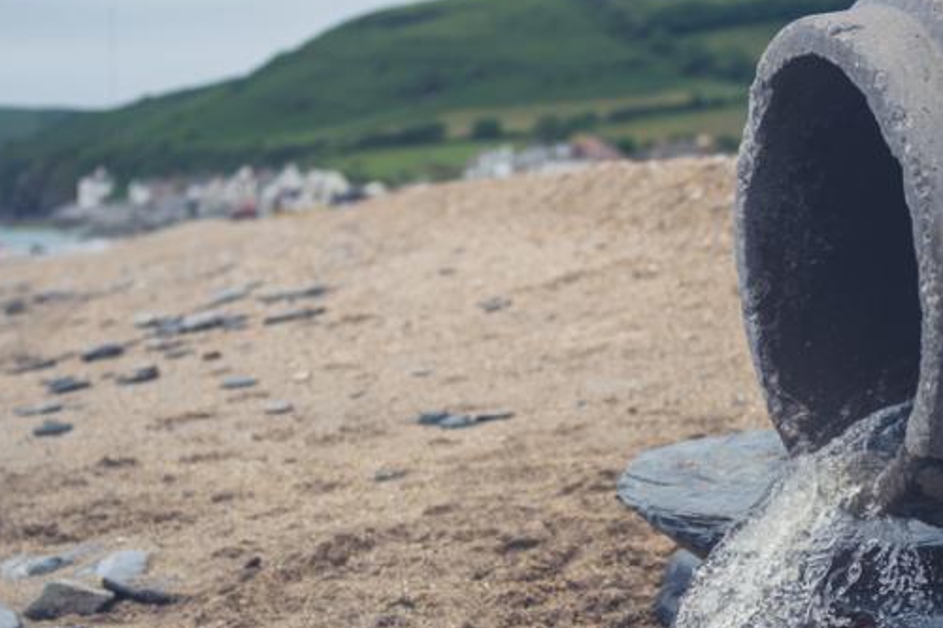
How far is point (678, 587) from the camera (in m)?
5.785
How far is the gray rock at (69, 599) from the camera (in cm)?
648.4
